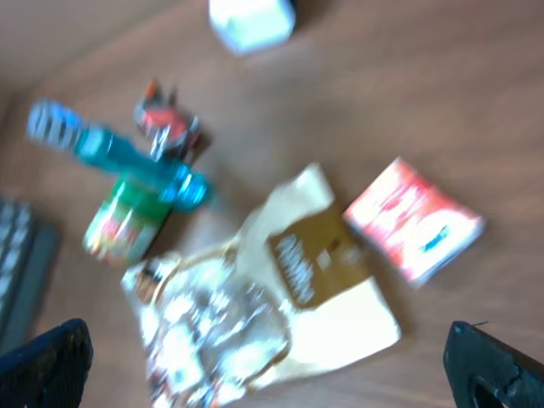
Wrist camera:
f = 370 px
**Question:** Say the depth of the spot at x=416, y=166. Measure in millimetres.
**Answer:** About 289 millimetres.

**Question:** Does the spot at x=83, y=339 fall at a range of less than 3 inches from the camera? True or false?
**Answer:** False.

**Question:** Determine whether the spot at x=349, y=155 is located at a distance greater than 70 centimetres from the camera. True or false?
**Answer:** False.

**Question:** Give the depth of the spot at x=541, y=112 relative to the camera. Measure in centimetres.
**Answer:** About 25.3 centimetres.

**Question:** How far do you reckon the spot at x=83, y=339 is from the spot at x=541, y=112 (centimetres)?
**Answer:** About 30.0 centimetres.

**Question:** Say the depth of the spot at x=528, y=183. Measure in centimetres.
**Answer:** About 24.3 centimetres.

